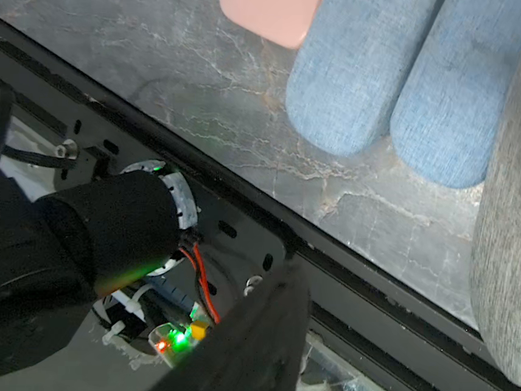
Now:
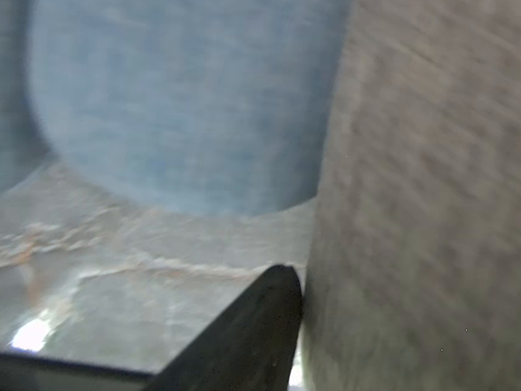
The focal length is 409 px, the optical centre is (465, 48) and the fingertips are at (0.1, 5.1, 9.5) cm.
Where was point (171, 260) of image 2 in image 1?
[382, 198]
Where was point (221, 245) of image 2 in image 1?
[404, 197]
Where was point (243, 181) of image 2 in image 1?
[451, 168]
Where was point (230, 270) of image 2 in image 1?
[405, 211]
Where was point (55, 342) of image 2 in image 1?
[323, 220]
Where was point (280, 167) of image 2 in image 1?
[466, 166]
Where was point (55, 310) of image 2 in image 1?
[328, 205]
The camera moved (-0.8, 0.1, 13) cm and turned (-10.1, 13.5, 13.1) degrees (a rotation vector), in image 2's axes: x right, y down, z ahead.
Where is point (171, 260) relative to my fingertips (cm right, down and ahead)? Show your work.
Match in image 1: (382, 198)
Lens distortion: small
With the camera's turn undone = (382, 198) rotated by (10.1, -13.5, -13.1) degrees = (313, 154)
Disparity in x = 313 − 171 = 142 px
Pixels from centre = 313 − 465 = -152 px
Depth = (focal length × move right − pixels from centre × move ahead) / disparity = (409 × (-0.8) − (-152) × 13) / 142 = (-327.2 − (-1976)) / 142 = 1648.8 / 142 = 11.6 cm
Right of the camera ≈ -8.3 cm
Down from the camera ≈ 5.6 cm
From the fingertips = (right, down, depth) − fingertips = (-8.3, 5.6, 11.6) − (0.1, 5.1, 9.5) = (-8.4, 0.5, 2.1) cm
If I closed now, would that point be between the fingertips? no
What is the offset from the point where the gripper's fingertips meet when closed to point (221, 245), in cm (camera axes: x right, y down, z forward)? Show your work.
Match in image 1: (404, 197)
Lens distortion: small
With the camera's turn undone = (404, 197) rotated by (10.1, -13.5, -13.1) degrees = (335, 146)
Disparity in x = 335 − 221 = 114 px
Pixels from centre = 335 − 465 = -130 px
Depth = (focal length × move right − pixels from centre × move ahead) / disparity = (409 × (-0.8) − (-130) × 13) / 114 = (-327.2 − (-1690)) / 114 = 1362.8 / 114 = 12.0 cm
Right of the camera ≈ -7.2 cm
Down from the camera ≈ 5.4 cm
From the fingertips = (right, down, depth) − fingertips = (-7.2, 5.4, 12.0) − (0.1, 5.1, 9.5) = (-7.3, 0.3, 2.5) cm
If I closed now, would that point be between the fingertips? no
